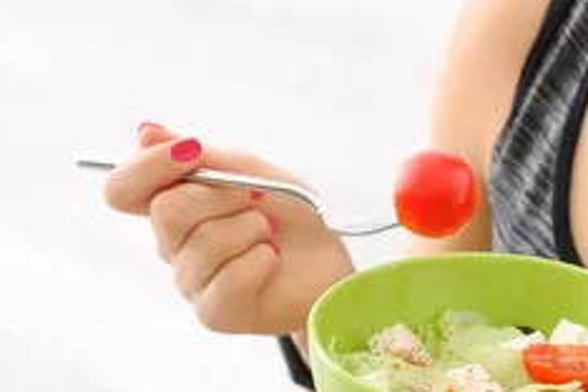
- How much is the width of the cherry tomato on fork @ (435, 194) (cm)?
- 3.7 cm
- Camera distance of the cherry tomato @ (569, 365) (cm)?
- 122.6 cm
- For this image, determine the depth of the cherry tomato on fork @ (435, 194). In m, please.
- 1.374 m
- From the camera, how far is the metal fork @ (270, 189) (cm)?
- 138.8 cm
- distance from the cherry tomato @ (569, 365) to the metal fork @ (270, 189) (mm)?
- 215 mm
